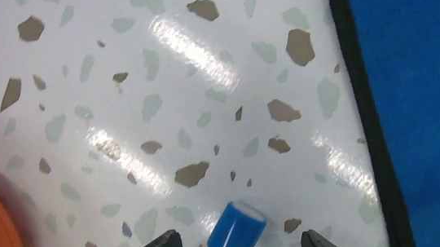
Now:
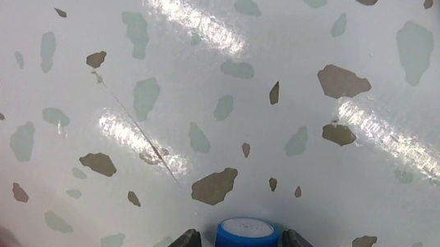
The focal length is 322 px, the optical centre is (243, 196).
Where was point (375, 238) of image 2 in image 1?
[300, 220]
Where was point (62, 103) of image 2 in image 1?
[90, 103]
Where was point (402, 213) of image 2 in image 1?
[319, 204]
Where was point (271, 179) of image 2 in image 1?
[232, 172]
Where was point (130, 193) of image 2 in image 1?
[130, 174]
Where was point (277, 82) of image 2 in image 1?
[241, 107]
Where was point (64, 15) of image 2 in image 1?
[103, 46]
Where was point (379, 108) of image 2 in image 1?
[306, 130]
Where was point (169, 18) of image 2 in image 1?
[175, 57]
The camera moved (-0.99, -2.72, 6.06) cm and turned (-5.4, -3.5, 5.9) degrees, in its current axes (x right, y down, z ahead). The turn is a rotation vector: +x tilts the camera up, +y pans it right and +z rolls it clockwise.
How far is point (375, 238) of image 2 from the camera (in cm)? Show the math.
Same point in image 1: (300, 220)
Lens distortion: small
Without the rotation = (300, 220) rotated by (5.4, 3.5, -5.9) degrees = (321, 183)
Disparity in y = 183 - 238 = -55 px
Pixels from centre = 183 - 196 = -13 px
Depth = (focal length * move down - pixels from centre * move ahead) / disparity = (322 * (-2.72) - (-13) * 6.06) / (-55) = (-875.84 - (-78.78)) / (-55) = -797.06 / (-55) = 14.5 cm
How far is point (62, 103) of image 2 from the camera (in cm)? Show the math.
Same point in image 1: (90, 103)
Lens distortion: small
Without the rotation = (90, 103) rotated by (5.4, 3.5, -5.9) degrees = (99, 88)
Disparity in x = 99 - 62 = 37 px
Pixels from centre = 99 - 243 = -144 px
Depth = (focal length * move right - pixels from centre * move ahead) / disparity = (322 * (-0.99) - (-144) * 6.06) / 37 = (-318.78 - (-872.64)) / 37 = 553.86 / 37 = 15.0 cm
